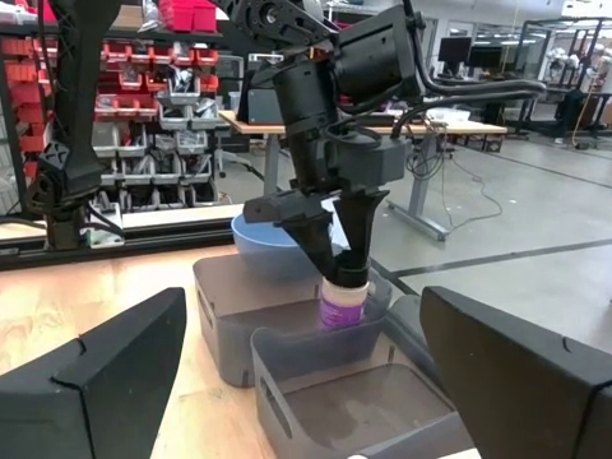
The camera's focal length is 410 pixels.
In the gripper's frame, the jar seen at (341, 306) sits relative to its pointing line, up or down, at 16.7 cm down.
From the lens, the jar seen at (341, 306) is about 42.6 cm away.
